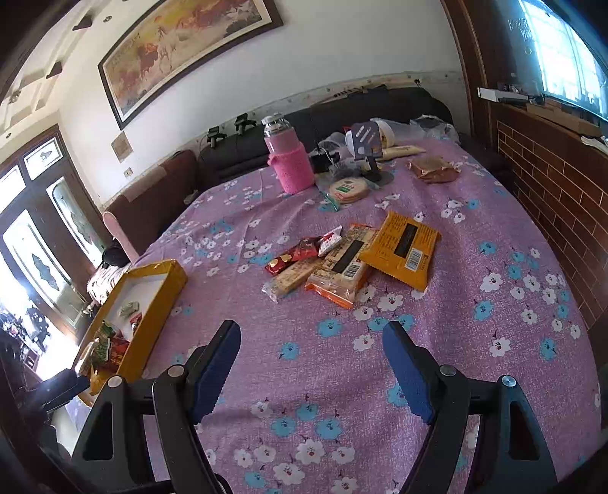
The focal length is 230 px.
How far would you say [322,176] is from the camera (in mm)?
541

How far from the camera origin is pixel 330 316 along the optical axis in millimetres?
257

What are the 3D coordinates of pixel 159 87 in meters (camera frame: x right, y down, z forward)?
(-1.351, -1.563, 1.323)

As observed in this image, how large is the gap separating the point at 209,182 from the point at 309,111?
0.950 m

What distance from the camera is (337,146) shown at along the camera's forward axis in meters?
0.560

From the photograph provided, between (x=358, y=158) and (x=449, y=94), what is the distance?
1.467 metres

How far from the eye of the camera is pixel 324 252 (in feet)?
1.012

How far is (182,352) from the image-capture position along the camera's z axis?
278mm

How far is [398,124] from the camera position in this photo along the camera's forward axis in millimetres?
928

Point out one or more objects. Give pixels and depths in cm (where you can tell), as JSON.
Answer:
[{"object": "pink flask", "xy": [289, 160], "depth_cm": 46.7}, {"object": "round cracker pack", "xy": [348, 188], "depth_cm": 43.4}, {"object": "orange packet", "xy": [403, 247], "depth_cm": 25.9}, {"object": "bag", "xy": [433, 169], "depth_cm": 36.4}, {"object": "brick wall", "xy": [551, 182]}]

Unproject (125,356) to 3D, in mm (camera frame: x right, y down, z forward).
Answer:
(-266, 137, 239)

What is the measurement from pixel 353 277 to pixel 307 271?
69 mm

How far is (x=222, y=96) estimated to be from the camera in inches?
56.84

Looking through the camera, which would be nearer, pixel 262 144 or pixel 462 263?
pixel 462 263

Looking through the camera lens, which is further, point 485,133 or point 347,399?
point 485,133

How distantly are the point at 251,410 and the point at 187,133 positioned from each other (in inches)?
88.23

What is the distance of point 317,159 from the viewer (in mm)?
541

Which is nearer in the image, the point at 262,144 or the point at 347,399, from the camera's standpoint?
the point at 347,399
